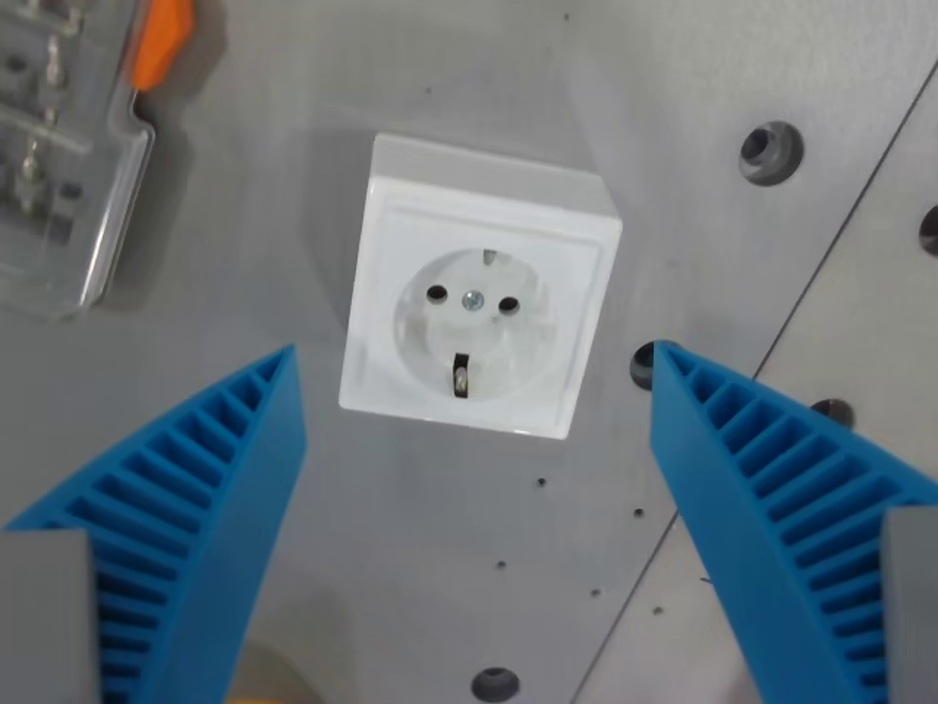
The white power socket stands 0.05 metres high.
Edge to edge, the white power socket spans 0.06 metres.
